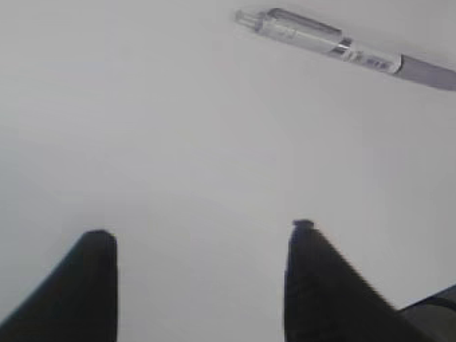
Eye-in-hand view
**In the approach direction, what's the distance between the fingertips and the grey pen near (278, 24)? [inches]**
about 8.7 in

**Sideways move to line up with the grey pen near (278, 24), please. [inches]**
1.6 in to the right

